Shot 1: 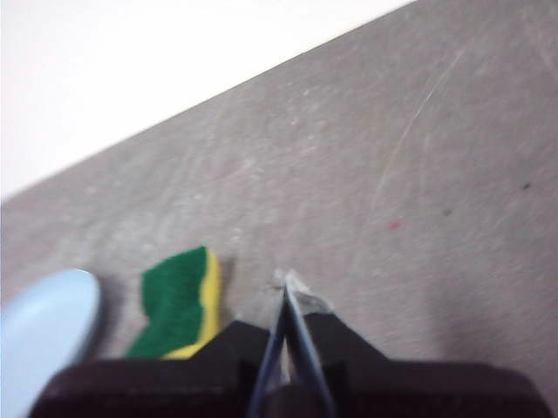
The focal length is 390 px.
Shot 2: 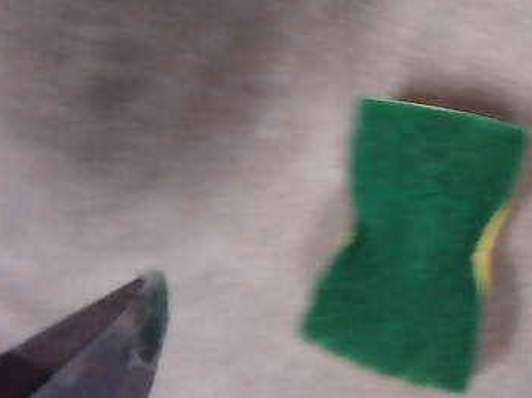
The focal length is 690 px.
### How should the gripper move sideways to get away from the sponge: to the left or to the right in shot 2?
left

